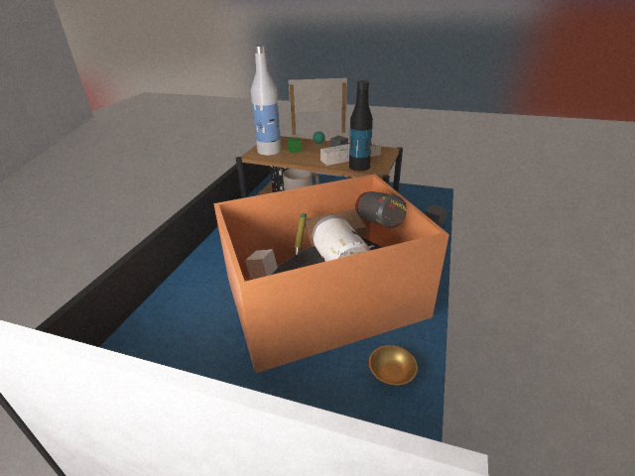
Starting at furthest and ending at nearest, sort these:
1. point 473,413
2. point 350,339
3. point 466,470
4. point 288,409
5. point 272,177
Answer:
point 473,413, point 272,177, point 350,339, point 288,409, point 466,470

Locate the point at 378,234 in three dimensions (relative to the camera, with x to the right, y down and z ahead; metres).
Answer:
(0.158, -0.009, 1.000)

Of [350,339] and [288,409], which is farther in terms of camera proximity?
[350,339]

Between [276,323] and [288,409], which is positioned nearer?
[288,409]

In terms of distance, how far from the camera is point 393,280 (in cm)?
74.2

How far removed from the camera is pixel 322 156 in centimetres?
112.4

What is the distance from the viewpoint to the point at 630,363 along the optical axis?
1700mm

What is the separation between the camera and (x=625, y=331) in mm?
1851

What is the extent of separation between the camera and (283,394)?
0.70 meters

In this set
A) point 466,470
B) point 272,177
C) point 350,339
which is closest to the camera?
point 466,470

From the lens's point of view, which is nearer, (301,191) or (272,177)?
(301,191)

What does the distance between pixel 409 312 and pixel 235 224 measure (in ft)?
1.42

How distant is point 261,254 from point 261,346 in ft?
0.60

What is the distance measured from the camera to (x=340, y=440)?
1.294 ft

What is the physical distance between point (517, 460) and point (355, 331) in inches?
41.40

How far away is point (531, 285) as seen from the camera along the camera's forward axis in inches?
84.39

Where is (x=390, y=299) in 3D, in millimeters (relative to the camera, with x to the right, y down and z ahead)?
(146, 124, 770)

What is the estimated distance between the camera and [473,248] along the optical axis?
244.5 cm

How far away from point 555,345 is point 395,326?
1.38 meters

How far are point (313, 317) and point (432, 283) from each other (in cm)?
26.0

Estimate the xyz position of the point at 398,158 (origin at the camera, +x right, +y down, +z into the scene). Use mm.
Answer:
(258, -255, 1228)

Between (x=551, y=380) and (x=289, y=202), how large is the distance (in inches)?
57.45

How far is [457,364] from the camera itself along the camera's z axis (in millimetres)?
1715
